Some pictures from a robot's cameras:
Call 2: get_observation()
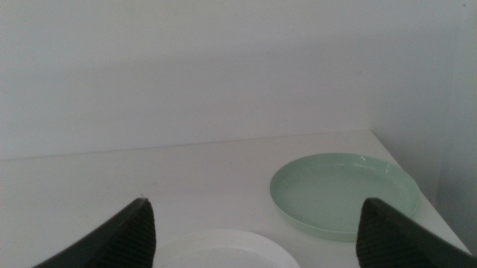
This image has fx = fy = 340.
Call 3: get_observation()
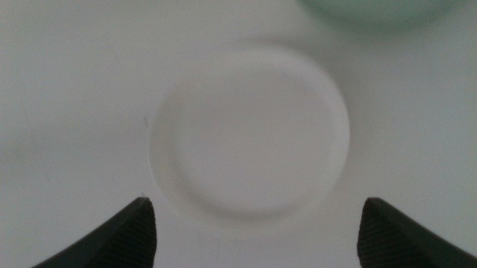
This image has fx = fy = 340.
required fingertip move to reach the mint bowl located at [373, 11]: Right by 125 mm, up by 72 mm and forward by 255 mm.
